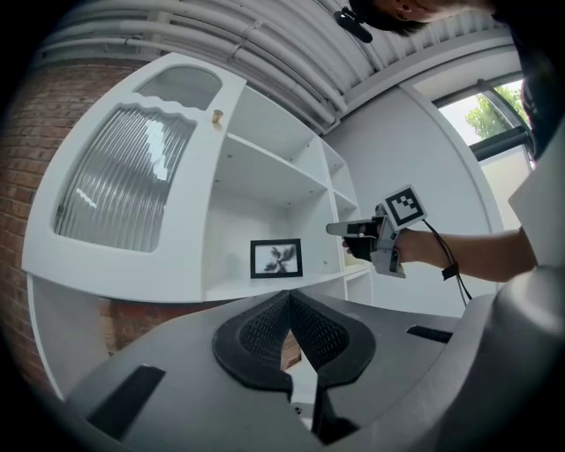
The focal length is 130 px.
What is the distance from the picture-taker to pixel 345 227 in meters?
0.260

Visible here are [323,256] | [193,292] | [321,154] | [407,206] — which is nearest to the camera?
[193,292]

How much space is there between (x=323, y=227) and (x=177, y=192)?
42.5 centimetres

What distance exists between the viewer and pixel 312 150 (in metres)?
0.547

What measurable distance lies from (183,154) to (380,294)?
113.2cm

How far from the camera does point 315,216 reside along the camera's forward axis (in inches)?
19.56

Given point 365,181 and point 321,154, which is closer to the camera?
point 321,154

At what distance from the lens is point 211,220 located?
41.3 cm

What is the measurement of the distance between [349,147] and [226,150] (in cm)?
115.8

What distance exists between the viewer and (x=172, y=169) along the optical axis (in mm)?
157

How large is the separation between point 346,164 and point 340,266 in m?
0.631

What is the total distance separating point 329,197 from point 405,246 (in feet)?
1.014

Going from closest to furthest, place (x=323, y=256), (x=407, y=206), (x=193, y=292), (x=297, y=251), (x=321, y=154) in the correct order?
(x=193, y=292) < (x=407, y=206) < (x=297, y=251) < (x=323, y=256) < (x=321, y=154)

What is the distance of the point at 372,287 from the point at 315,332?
65.0 centimetres

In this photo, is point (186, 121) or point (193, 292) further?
point (186, 121)

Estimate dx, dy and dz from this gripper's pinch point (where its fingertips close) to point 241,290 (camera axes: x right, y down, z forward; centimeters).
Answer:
(-8.3, 5.6, 9.4)

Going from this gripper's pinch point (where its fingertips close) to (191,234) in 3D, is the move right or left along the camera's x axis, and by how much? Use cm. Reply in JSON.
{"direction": "left", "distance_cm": 13.7}

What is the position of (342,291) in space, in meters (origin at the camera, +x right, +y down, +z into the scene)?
(0.182, 0.217, 0.386)

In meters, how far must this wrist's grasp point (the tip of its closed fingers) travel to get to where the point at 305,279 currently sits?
0.218

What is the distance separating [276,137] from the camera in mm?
575

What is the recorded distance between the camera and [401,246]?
20.1 cm

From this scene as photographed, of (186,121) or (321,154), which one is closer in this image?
(186,121)

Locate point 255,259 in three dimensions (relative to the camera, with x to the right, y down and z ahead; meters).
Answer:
(-0.090, 0.100, 0.375)

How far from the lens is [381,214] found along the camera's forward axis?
21.3 cm

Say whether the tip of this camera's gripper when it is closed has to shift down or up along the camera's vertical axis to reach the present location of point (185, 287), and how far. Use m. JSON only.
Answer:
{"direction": "down", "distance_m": 0.025}

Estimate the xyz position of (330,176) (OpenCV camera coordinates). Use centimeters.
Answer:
(27.6, -30.6, 78.9)

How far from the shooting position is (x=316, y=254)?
0.469m
